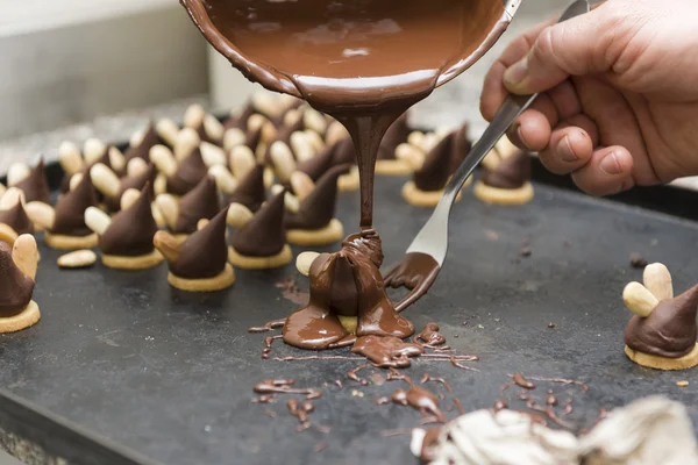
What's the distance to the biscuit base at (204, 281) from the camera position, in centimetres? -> That's 72.5 centimetres.
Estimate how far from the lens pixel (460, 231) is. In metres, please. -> The camera is 0.806 metres from pixel (460, 231).
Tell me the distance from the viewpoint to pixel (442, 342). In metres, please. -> Estimated at 0.670 metres.
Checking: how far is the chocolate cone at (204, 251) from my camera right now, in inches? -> It's roughly 28.2 inches from the lens.
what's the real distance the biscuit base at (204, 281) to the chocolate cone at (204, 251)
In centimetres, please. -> roughly 1.6 centimetres
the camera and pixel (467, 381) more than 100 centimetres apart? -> No.
